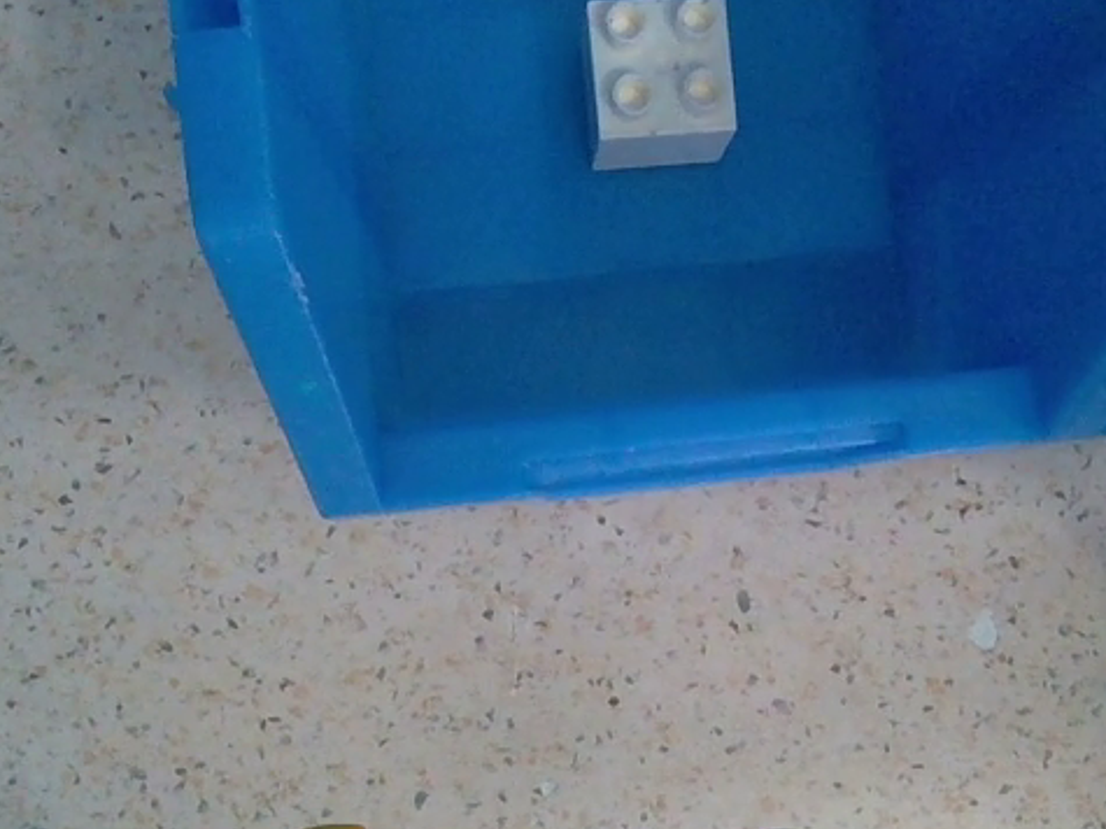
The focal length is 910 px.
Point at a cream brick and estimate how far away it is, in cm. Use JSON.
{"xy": [660, 82], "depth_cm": 20.3}
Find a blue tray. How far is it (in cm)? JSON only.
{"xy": [329, 385], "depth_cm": 13.8}
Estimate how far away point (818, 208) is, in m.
0.224
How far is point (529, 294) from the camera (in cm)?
22.3
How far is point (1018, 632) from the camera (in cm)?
23.3
